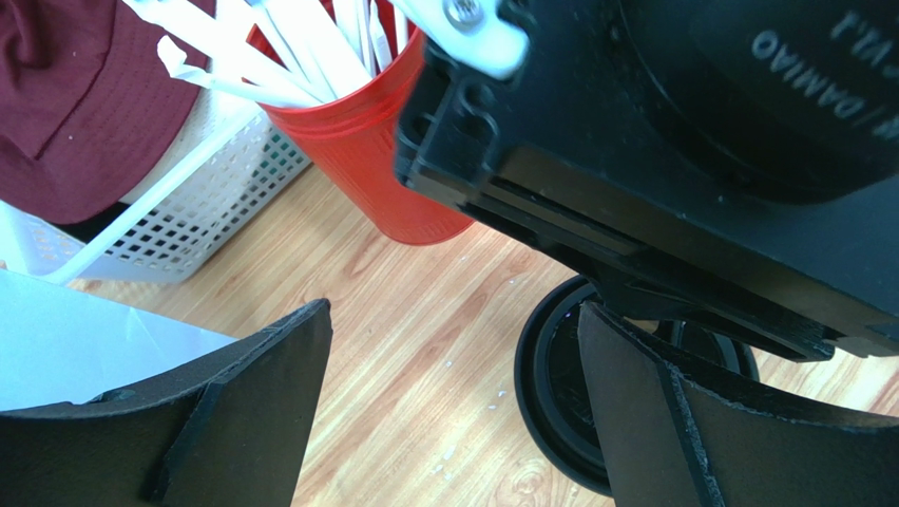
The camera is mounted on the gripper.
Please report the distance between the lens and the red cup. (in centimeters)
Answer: 22.2
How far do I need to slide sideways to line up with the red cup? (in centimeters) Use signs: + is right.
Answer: -5.6
